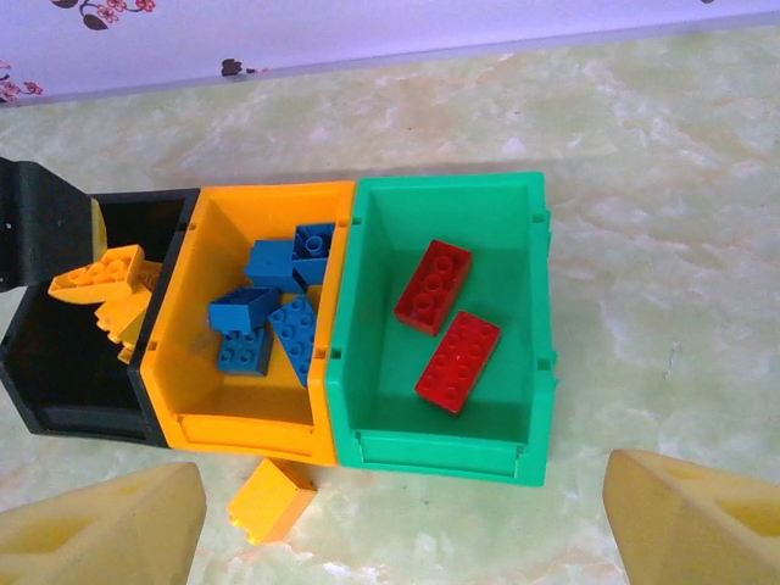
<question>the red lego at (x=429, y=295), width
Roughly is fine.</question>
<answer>About 3 cm across.</answer>
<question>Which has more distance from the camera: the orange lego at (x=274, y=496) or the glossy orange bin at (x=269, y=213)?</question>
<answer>The glossy orange bin is further.</answer>
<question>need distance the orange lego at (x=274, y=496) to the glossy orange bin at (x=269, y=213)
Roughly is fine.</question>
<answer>Estimated: 20 cm.</answer>
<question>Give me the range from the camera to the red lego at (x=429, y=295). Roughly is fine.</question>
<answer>Maybe 33 cm.</answer>
